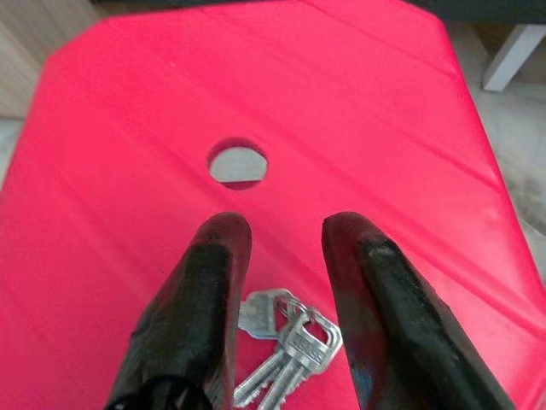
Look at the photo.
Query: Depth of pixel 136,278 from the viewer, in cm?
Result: approximately 15.2 centimetres
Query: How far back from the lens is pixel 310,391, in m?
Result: approximately 0.126 metres
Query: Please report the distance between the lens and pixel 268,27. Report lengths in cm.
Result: approximately 21.7 centimetres
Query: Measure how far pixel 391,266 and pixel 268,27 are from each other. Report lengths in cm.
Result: approximately 19.6 centimetres
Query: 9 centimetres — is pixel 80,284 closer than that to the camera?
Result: no
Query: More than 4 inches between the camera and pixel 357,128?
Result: yes
